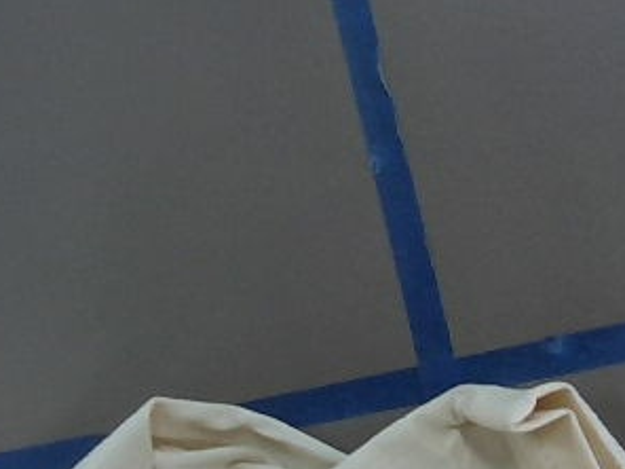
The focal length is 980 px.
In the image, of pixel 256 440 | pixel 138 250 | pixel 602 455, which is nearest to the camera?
pixel 602 455

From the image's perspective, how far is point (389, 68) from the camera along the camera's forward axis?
0.268 m

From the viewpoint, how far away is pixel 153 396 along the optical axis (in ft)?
0.917

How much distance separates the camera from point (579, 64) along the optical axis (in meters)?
0.254

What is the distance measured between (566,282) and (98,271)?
134 mm

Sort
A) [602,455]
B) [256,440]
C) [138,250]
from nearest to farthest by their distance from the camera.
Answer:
[602,455] → [256,440] → [138,250]

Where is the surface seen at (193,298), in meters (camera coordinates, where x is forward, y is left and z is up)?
(0.278, 0.034, -0.018)

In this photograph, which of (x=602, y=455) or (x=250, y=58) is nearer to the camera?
(x=602, y=455)

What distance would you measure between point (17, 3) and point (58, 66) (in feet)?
0.081

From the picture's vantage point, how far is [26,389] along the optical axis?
0.957 ft

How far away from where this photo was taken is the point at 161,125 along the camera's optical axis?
28.6 cm

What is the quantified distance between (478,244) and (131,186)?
0.335 feet

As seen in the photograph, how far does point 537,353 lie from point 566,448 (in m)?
0.025

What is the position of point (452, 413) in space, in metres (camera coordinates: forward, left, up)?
(0.251, -0.037, -0.046)

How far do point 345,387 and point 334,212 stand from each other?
0.048 m

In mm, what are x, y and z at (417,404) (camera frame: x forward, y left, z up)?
(257, -28, -45)

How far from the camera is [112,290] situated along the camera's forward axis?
0.938ft

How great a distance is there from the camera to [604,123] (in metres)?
0.251

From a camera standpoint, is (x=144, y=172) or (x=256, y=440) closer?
(x=256, y=440)

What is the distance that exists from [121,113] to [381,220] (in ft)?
0.278

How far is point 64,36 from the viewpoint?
0.976 ft

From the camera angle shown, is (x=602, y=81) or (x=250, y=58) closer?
(x=602, y=81)

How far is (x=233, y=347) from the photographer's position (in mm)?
273
